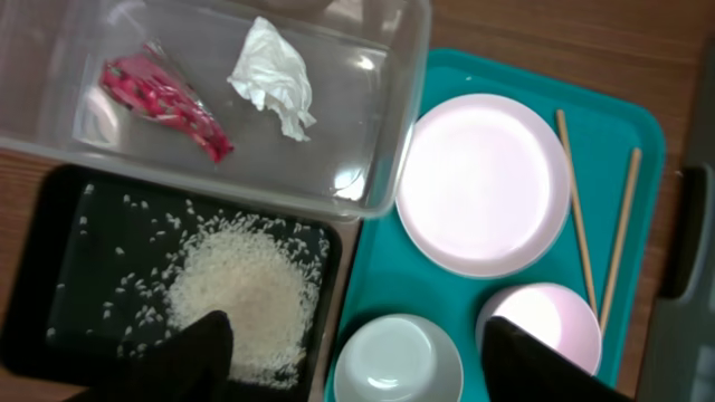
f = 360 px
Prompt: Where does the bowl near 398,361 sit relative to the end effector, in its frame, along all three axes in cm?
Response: right 4.1 cm; down 23.8 cm; forward 19.1 cm

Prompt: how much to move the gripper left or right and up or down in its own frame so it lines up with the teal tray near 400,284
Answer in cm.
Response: right 4.4 cm; down 17.1 cm

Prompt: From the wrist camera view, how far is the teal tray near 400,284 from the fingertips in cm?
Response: 29.1 cm

